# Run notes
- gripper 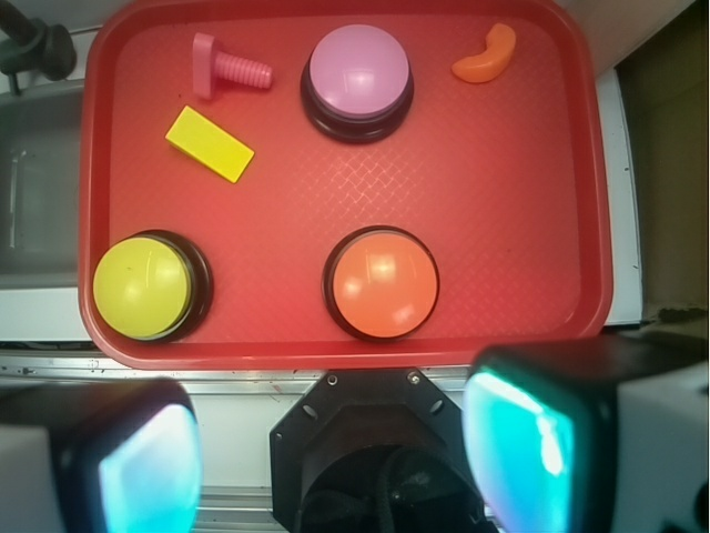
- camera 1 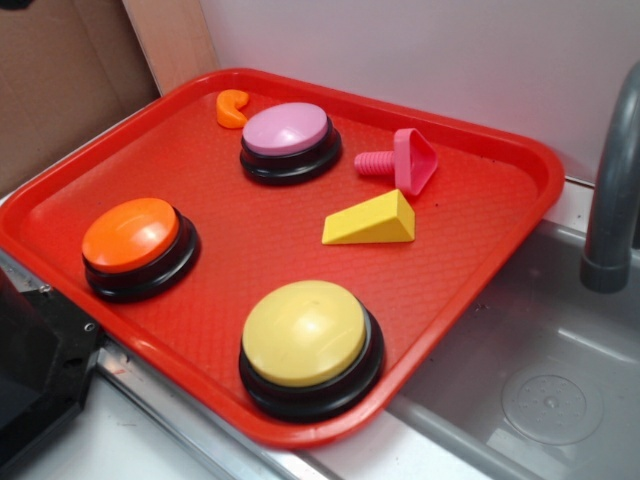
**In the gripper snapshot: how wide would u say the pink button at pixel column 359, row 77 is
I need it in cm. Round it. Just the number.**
7

